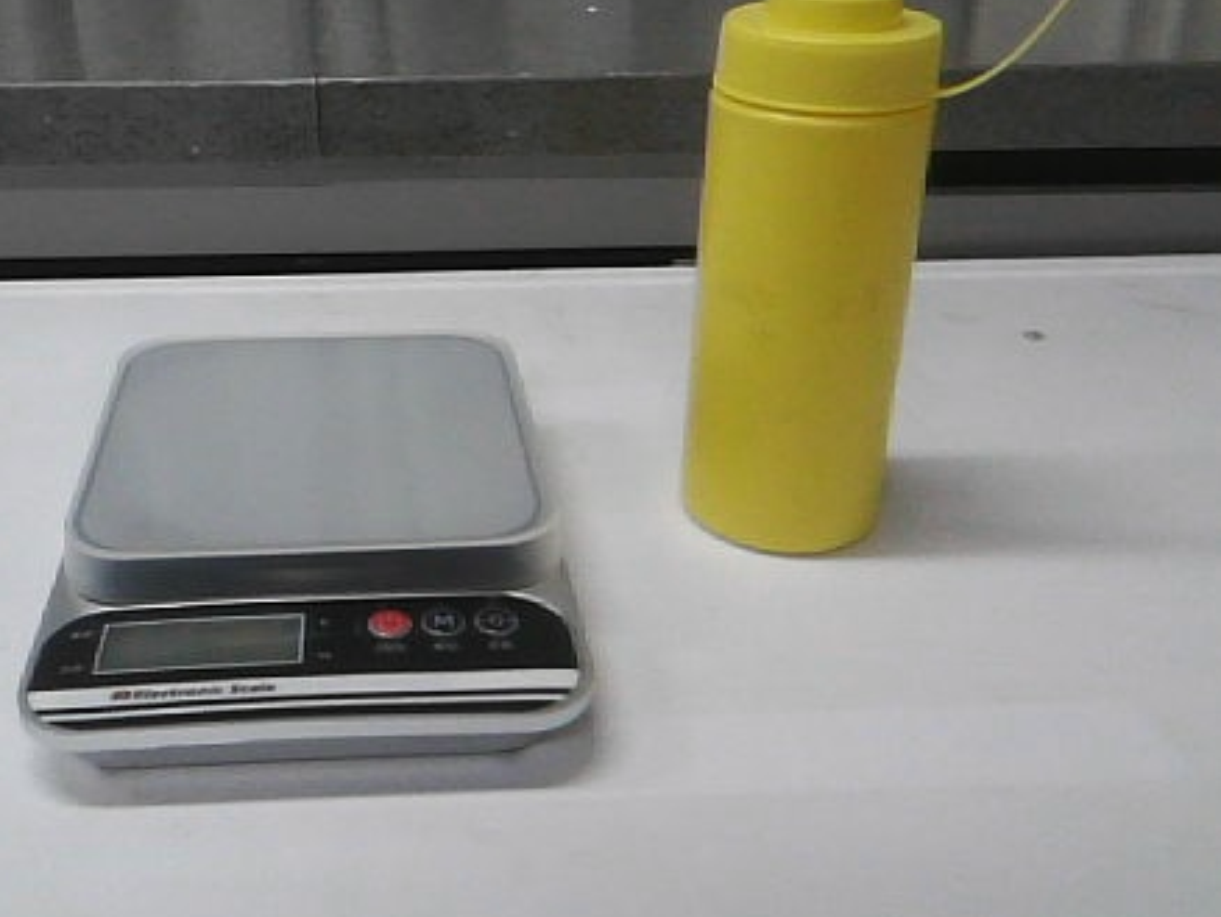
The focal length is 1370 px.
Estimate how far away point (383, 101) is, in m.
0.632
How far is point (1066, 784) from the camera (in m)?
0.337
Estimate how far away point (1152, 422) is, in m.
0.503
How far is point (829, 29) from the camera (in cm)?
37.9
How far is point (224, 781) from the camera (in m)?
0.342
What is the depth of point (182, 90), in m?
0.626
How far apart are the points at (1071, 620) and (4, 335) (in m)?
0.427
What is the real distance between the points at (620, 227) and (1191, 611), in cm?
33.3
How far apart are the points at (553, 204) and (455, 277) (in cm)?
6.3
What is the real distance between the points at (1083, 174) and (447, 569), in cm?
47.8
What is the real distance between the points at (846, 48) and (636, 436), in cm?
17.4
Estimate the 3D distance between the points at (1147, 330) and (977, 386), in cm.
10.3
